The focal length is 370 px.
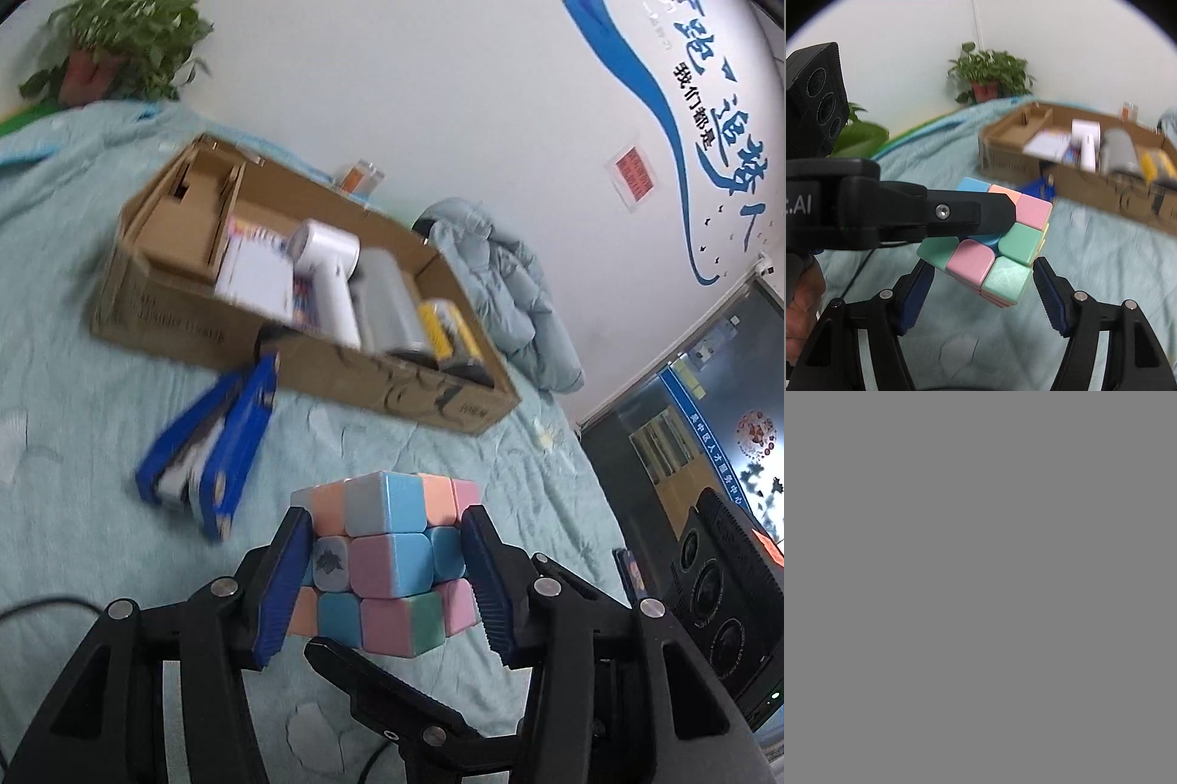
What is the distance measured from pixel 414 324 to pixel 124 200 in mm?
366

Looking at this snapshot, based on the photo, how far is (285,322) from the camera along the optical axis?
0.249 meters

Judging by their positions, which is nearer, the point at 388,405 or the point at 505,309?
the point at 388,405

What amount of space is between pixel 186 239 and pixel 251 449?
19.1 centimetres

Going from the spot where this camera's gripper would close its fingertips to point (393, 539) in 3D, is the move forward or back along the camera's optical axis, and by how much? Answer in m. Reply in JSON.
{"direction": "back", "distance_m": 0.025}

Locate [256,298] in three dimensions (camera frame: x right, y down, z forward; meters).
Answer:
(-0.098, -0.070, 0.253)

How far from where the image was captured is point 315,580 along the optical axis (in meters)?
0.115

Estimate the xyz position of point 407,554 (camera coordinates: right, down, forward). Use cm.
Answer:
(0.5, 4.8, 10.3)

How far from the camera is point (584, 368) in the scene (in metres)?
1.956

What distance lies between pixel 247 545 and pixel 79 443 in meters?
0.124

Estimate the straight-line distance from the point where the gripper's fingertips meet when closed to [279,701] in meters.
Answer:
0.139

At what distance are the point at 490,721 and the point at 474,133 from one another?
121.8 cm

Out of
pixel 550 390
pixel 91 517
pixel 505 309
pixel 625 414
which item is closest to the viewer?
pixel 91 517

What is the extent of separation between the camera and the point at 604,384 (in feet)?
7.101

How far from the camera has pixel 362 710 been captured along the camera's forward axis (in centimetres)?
8.5

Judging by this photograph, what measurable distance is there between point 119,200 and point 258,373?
0.310 m

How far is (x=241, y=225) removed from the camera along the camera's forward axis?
34.5 cm

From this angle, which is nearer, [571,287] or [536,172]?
[536,172]

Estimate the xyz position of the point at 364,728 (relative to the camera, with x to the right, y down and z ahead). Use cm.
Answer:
(-1.6, 20.2, 15.5)

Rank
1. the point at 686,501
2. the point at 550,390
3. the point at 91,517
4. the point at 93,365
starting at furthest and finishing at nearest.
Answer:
the point at 686,501
the point at 550,390
the point at 93,365
the point at 91,517

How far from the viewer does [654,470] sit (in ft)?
6.646

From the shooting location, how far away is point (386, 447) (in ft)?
1.125

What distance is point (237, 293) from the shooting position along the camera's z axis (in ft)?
0.799

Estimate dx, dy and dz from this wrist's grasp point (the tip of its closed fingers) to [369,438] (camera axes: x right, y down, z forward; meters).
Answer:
(-0.019, -0.002, 0.206)

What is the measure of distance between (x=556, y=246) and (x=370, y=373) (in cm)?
126.5

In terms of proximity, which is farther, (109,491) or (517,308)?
(517,308)

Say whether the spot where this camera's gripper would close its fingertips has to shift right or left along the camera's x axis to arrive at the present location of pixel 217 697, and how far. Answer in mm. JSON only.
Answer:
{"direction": "left", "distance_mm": 28}
